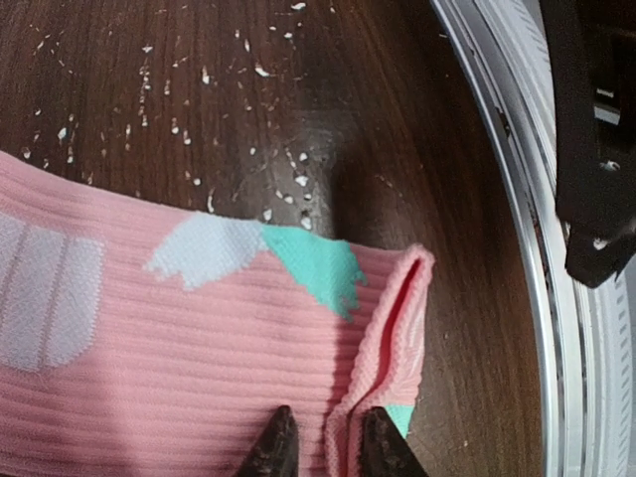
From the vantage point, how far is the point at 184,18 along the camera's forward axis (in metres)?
0.106

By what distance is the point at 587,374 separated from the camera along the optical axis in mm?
153

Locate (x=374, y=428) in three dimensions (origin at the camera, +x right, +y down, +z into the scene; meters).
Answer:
(0.013, 0.048, 0.079)

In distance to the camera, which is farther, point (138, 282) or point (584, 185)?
point (138, 282)

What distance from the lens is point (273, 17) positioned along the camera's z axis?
0.394ft

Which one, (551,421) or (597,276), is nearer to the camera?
(597,276)

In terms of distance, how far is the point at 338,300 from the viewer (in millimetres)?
98

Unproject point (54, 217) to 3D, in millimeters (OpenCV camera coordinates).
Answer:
(-78, -9, 74)

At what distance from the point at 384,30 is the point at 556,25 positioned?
105 millimetres

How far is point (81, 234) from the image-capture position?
77 mm

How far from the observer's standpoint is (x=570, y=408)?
0.145m

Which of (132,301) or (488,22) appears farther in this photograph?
(488,22)

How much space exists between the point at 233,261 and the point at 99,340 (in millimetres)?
44

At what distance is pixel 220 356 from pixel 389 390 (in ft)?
0.165

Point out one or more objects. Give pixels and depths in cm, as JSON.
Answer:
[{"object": "sock", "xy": [149, 327], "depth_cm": 8.0}]

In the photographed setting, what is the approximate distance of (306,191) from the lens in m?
0.112

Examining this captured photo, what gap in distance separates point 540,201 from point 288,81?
0.143 m

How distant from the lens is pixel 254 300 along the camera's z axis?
3.58 inches
